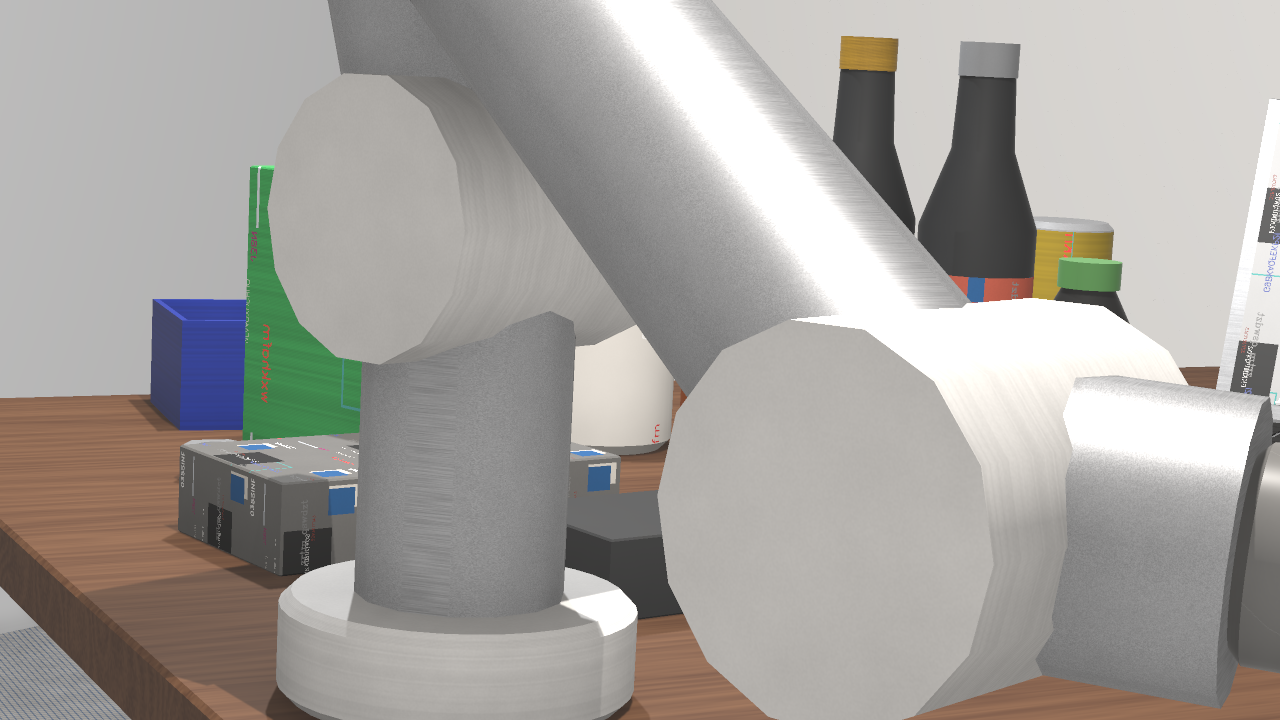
How far into the scene is the spot at 436,259, counting from the camera?
approximately 70.5 cm
In terms of depth, which comes first from the camera: the spot at 656,541 or the spot at 790,666?
the spot at 790,666
Which is closest to the camera between the spot at 145,249 and the spot at 580,612?
the spot at 580,612
Depth reading at the spot at 1006,3?
approximately 390.6 cm
